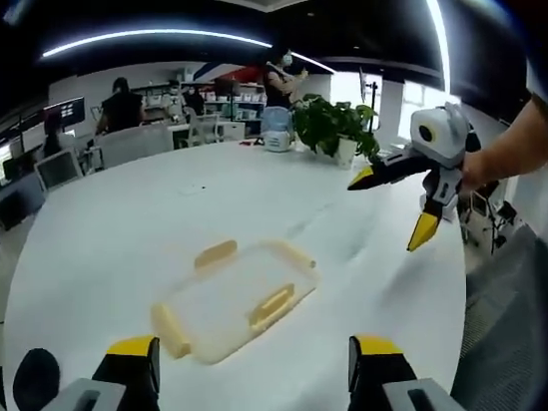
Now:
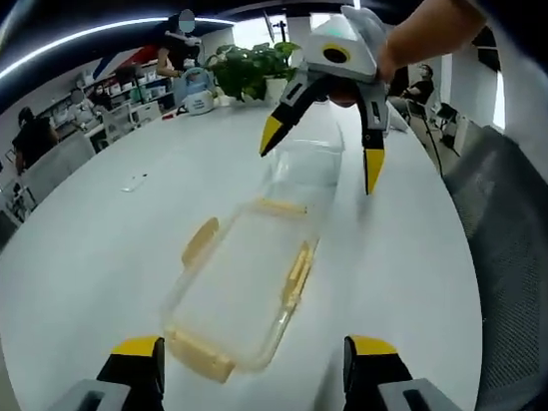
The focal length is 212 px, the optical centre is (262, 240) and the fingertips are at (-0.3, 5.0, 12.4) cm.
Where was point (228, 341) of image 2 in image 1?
[195, 331]
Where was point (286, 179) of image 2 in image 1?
[313, 234]
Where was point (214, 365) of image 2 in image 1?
[176, 342]
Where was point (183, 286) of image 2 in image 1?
[186, 282]
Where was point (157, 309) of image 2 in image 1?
[158, 293]
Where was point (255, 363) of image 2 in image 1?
[206, 357]
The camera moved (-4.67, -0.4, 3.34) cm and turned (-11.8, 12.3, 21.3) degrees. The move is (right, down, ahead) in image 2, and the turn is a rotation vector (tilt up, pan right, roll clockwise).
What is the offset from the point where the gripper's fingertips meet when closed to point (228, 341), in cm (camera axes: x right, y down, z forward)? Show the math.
Match in image 1: (195, 331)
Lens distortion: significant, but it mostly cancels in the depth
Without the rotation = (195, 331) rotated by (11.8, -12.3, -21.3) degrees = (180, 314)
Disparity in x = 180 - 228 = -48 px
Pixels from centre = 180 - 262 = -82 px
Depth = (focal length * move right - pixels from centre * move ahead) / disparity = (212 * (-4.67) - (-82) * 3.34) / (-48) = (-990.04 - (-273.88)) / (-48) = -716.16 / (-48) = 14.9 cm
Right of the camera: about -2.7 cm
Down from the camera: about 7.8 cm
Offset = (right, down, depth) - fingertips = (-2.7, 7.8, 14.9) - (-0.3, 5.0, 12.4) = (-2.4, 2.8, 2.5) cm
Would closing now pinch that exact spot? no
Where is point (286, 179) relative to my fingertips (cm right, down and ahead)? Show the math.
Match in image 1: (313, 234)
Lens distortion: small
Without the rotation = (313, 234) rotated by (11.8, -12.3, -21.3) degrees = (255, 181)
Disparity in x = 255 - 286 = -31 px
Pixels from centre = 255 - 262 = -7 px
Depth = (focal length * move right - pixels from centre * move ahead) / disparity = (212 * (-4.67) - (-7) * 3.34) / (-31) = (-990.04 - (-23.38)) / (-31) = -966.66 / (-31) = 31.2 cm
Right of the camera: about 3.7 cm
Down from the camera: about -9.4 cm
Offset = (right, down, depth) - fingertips = (3.7, -9.4, 31.2) - (-0.3, 5.0, 12.4) = (4.0, -14.4, 18.8) cm
Would closing now pinch that exact spot? no
